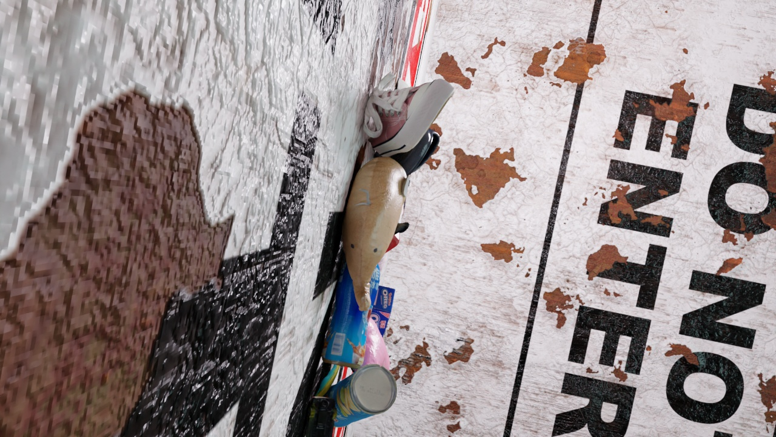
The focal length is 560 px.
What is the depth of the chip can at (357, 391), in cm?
86.6
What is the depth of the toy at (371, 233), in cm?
79.1
